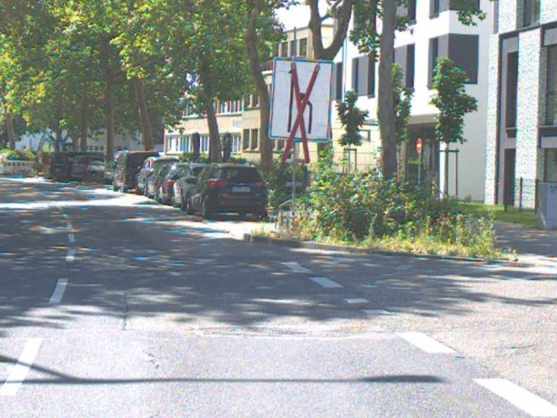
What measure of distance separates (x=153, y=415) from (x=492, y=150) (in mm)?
46817

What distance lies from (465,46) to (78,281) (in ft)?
146

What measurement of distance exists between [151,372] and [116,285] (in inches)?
280

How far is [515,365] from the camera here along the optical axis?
36.0 ft

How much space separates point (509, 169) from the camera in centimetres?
5339

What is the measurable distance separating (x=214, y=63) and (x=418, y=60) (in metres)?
10.8

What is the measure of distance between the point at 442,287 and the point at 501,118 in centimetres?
3698

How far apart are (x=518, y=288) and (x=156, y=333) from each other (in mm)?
6488

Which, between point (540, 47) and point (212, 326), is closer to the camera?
point (212, 326)

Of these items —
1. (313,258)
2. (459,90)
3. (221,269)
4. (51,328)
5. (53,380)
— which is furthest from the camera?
(459,90)

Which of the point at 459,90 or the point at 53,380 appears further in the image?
the point at 459,90

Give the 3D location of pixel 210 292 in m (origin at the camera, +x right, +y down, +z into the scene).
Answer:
(-0.82, 0.95, 16.53)

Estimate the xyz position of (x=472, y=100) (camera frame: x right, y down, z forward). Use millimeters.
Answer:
(8480, -4521, 60175)

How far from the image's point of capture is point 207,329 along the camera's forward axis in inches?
518

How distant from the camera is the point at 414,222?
84.9ft

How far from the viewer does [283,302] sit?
15623mm

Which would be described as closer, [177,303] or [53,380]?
[53,380]

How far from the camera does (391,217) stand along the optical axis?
2612cm

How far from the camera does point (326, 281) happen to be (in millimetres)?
18245

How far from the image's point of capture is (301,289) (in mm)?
17008

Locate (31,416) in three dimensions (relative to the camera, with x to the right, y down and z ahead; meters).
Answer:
(-1.51, 1.21, 8.36)

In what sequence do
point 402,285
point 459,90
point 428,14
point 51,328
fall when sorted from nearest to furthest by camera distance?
point 51,328
point 402,285
point 459,90
point 428,14

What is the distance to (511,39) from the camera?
52783mm
